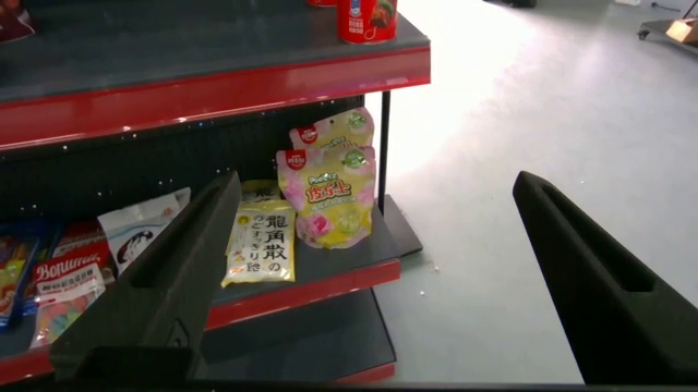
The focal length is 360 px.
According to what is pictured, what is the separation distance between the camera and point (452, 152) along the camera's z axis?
1864 millimetres

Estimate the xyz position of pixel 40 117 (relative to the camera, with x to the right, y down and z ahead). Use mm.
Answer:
(-278, -72, 323)

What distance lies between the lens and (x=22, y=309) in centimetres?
62.0

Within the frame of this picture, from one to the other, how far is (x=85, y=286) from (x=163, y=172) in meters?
0.27

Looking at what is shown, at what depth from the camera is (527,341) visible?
48.25 inches

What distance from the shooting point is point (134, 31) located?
1.435ft

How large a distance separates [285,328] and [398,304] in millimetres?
454

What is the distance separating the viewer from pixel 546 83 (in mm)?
2320

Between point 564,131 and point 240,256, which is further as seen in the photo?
point 564,131

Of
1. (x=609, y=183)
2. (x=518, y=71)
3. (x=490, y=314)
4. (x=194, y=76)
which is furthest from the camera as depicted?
(x=518, y=71)

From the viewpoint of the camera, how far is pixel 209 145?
0.78m

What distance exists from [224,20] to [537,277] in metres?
1.40

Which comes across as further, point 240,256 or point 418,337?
point 418,337

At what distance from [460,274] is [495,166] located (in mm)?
700

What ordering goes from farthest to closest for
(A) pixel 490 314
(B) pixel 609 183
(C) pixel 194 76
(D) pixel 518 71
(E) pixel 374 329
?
1. (D) pixel 518 71
2. (B) pixel 609 183
3. (A) pixel 490 314
4. (E) pixel 374 329
5. (C) pixel 194 76

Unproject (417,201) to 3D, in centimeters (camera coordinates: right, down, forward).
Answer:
(32.1, 2.8, 163.5)

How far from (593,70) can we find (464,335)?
225.0cm

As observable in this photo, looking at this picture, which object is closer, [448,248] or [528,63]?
[448,248]

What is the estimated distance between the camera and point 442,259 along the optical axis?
1.43 meters

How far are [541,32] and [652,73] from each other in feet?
2.73

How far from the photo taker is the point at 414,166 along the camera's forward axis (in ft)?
5.88

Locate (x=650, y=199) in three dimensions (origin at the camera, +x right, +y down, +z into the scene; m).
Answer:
(1.485, 0.019, 1.735)

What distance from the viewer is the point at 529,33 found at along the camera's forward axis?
2.84 m
